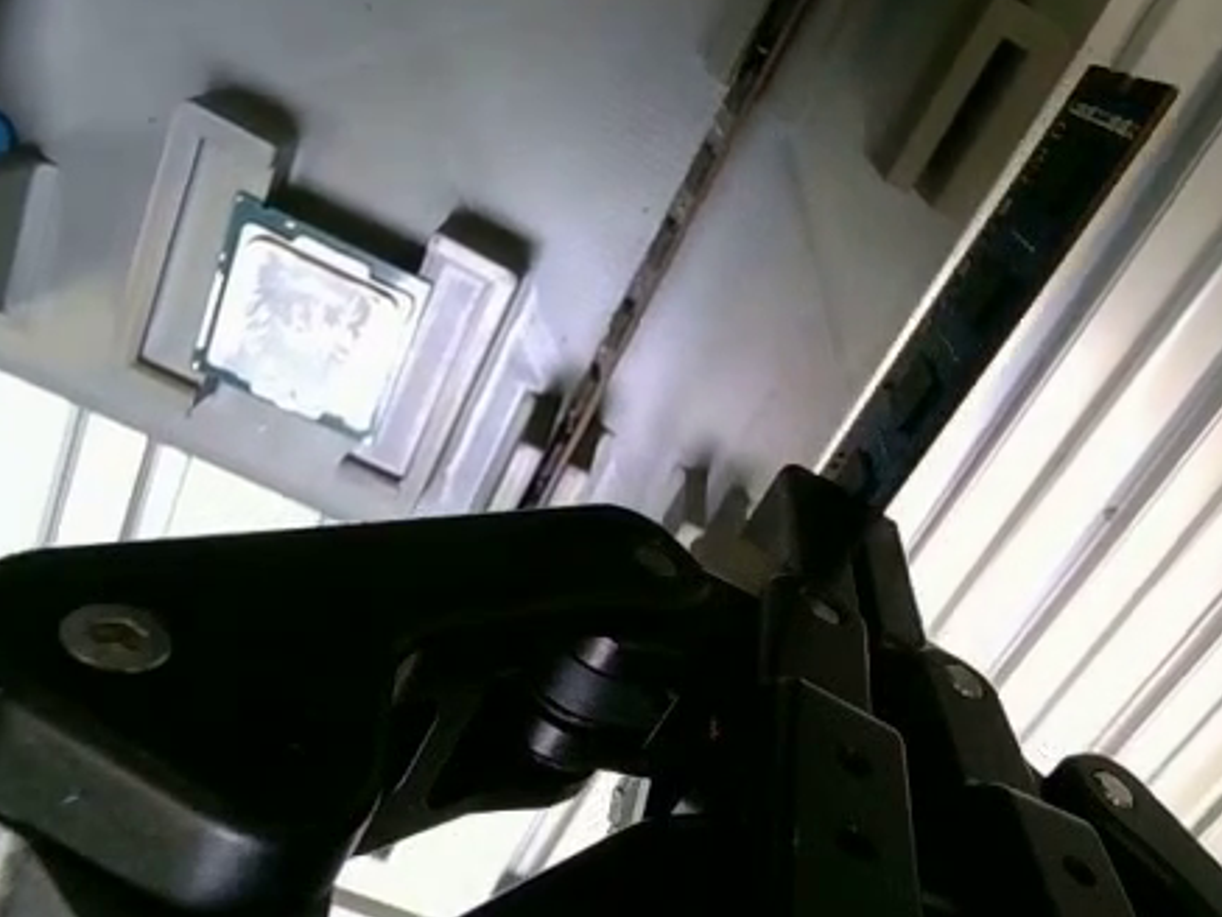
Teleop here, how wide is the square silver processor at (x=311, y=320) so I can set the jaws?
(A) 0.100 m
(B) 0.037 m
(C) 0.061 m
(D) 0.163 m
B

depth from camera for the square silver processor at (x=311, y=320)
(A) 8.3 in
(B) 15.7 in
A

